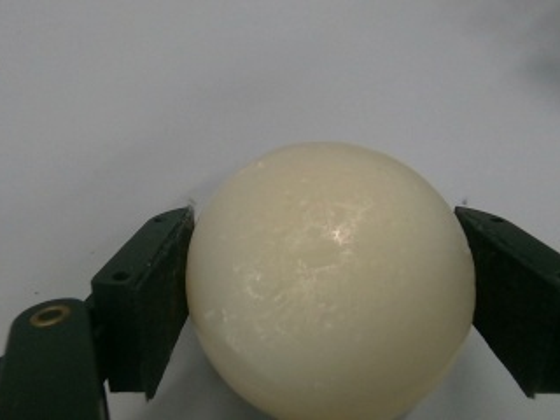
how far away is the cream ball at column 331, row 284 from the camera in this shot
A) 0.9 inches B) 1.5 inches C) 2.8 inches D) 0.5 inches
C) 2.8 inches
Could you estimate how far the spot at pixel column 503, row 63 is from the camera?
A) 6.4 inches B) 25.4 inches C) 16.0 inches D) 10.1 inches
A) 6.4 inches
From this vantage point, how far off is the spot at pixel column 433, row 312?
A) 1.3 inches B) 2.8 inches
B) 2.8 inches
I want to know how far the spot at pixel column 333, row 371 is from the camera.
A) 2.6 inches B) 4.4 inches C) 7.6 inches D) 12.9 inches
A) 2.6 inches
